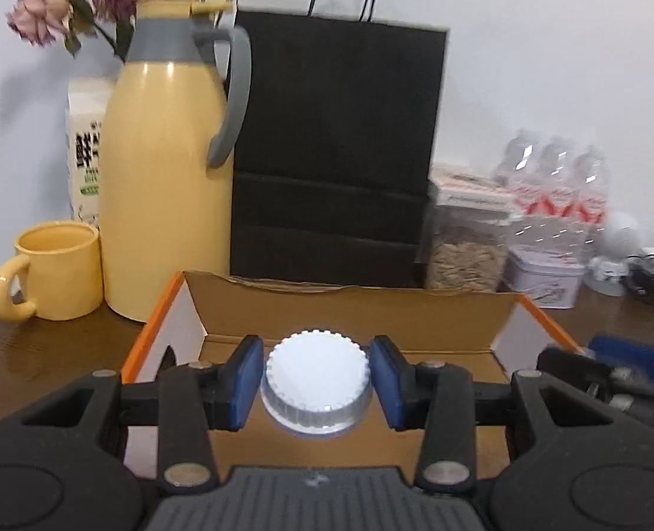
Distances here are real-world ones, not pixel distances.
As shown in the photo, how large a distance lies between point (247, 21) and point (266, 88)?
0.09 m

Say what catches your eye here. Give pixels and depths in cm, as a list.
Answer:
- white ridged cap (316, 375): 13.9 cm
- black paper bag (339, 150): 51.0 cm
- yellow jug (167, 191): 37.6 cm
- open cardboard box (357, 310): 40.6 cm

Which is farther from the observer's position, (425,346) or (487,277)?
(487,277)

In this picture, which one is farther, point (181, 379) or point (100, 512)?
point (181, 379)

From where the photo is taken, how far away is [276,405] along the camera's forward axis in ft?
0.44

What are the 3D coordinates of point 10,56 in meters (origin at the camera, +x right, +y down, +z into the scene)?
(-0.539, -0.346, 0.544)

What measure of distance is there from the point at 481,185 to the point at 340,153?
0.18 m

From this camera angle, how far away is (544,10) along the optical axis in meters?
0.53

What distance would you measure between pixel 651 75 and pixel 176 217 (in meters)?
0.77

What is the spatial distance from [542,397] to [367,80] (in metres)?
0.46

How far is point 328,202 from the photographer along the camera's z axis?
531 mm

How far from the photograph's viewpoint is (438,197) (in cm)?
47.9

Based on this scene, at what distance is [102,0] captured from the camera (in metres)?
0.36

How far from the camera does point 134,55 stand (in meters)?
0.35

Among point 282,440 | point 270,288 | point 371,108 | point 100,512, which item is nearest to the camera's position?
point 100,512

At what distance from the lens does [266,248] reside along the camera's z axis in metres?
0.55

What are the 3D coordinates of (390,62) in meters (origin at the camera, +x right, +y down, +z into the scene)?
(0.075, -0.232, 0.467)

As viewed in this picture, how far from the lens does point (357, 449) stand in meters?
0.31
